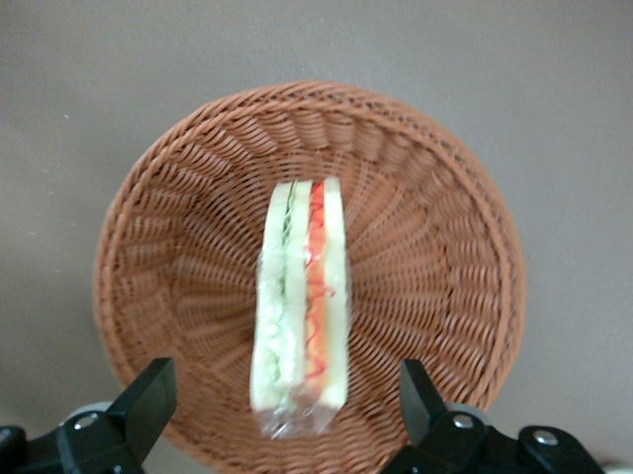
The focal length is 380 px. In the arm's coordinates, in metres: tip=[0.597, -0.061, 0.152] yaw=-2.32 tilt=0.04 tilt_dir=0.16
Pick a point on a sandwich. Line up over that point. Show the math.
Sandwich: at (302, 297)
Spot straight below the gripper: (297, 330)
Offset right in the picture ≈ 0.001 m
Offset up in the picture ≈ 0.013 m
Picture right, in the arm's axes = (cos(yaw), sin(yaw)) = (cos(-2.32), sin(-2.32)) = (-0.681, -0.732)
Picture up, in the arm's axes = (-sin(yaw), cos(yaw)) = (0.732, -0.681)
Move = offset right * picture right + offset up * picture up = 0.001 * (-0.681, -0.732) + 0.013 * (0.732, -0.681) = (0.009, -0.010) m
Goal = tip + move = (0.597, -0.061) + (0.009, -0.010) = (0.606, -0.071) m
Length of the move = sqrt(0.009^2 + (-0.010)^2) = 0.013 m
Lined up to begin with (within 0.02 m)? 0.013 < 0.02, so yes
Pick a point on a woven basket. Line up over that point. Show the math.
Woven basket: at (425, 197)
Spot straight below the gripper: (297, 330)
Offset right in the picture ≈ 0.087 m
Offset up in the picture ≈ 0.066 m
Picture right, in the arm's axes = (cos(yaw), sin(yaw)) = (cos(-2.32), sin(-2.32)) = (-0.681, -0.732)
Picture up, in the arm's axes = (-sin(yaw), cos(yaw)) = (0.732, -0.681)
Move = offset right * picture right + offset up * picture up = 0.087 * (-0.681, -0.732) + 0.066 * (0.732, -0.681) = (-0.011, -0.109) m
Goal = tip + move = (0.597, -0.061) + (-0.011, -0.109) = (0.586, -0.170) m
Length of the move = sqrt((-0.011)^2 + (-0.109)^2) = 0.110 m
Lined up to begin with (within 0.02 m)? 0.110 >= 0.02, so no
